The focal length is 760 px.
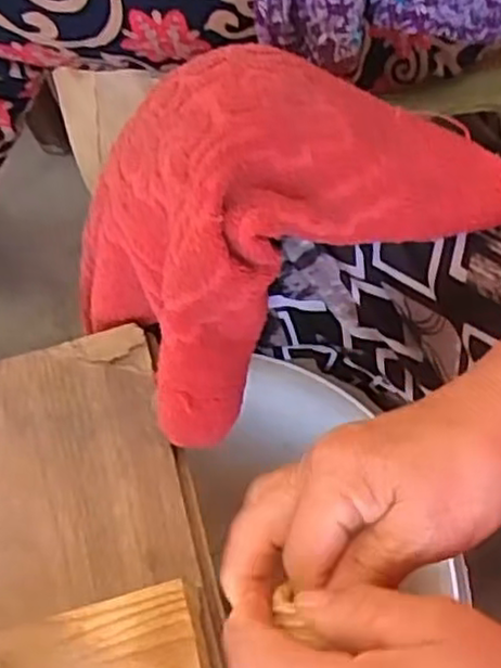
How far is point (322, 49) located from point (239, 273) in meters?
0.272

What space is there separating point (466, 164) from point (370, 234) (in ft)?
0.238

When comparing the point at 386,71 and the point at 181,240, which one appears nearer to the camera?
the point at 181,240

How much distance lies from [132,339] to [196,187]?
133mm

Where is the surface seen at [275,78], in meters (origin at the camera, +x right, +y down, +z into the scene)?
(0.014, -0.124, 0.379)

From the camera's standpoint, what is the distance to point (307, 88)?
1.251ft

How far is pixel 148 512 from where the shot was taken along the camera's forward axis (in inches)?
16.06

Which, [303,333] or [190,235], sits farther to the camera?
[303,333]

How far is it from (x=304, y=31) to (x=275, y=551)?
1.330ft

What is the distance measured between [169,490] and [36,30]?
37.0 centimetres

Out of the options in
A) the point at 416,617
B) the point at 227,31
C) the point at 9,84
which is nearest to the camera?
the point at 416,617

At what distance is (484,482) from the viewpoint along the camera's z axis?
26.9cm

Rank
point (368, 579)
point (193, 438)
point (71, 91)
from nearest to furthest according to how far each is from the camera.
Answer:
point (368, 579) < point (193, 438) < point (71, 91)

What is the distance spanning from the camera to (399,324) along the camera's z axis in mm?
392

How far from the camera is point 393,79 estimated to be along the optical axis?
0.632m

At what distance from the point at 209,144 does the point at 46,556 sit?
0.223 metres

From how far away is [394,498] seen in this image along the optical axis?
27.2 cm

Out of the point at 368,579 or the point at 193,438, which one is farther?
the point at 193,438

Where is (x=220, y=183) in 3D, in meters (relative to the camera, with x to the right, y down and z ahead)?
(-0.012, -0.068, 0.354)

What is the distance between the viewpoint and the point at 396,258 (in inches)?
15.08

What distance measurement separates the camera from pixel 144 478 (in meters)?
0.418

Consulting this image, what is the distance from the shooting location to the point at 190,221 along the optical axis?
359mm

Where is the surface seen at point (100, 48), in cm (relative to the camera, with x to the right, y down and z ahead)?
(-11.1, -21.8, 61.4)
